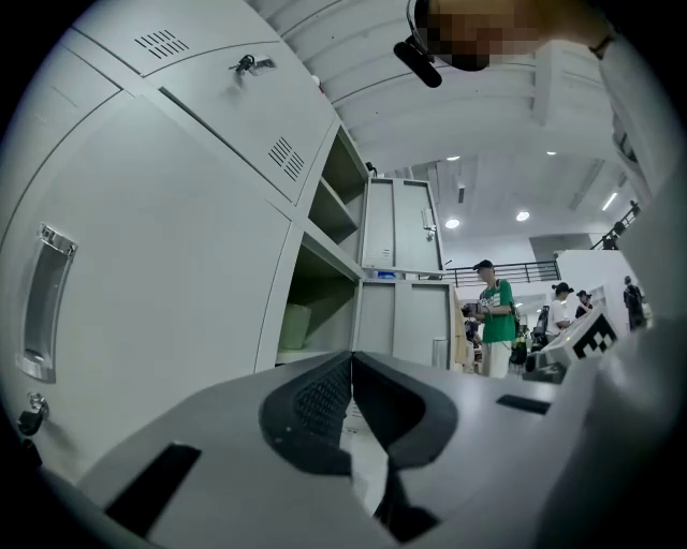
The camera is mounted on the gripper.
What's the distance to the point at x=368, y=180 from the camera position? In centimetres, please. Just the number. 61.3
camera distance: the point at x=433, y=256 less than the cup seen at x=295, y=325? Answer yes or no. No.
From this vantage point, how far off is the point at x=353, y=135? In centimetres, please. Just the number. 131.5
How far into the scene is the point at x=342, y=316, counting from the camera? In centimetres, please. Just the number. 50.4
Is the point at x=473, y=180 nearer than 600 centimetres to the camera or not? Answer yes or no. Yes.
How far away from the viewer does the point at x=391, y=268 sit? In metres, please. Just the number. 0.462
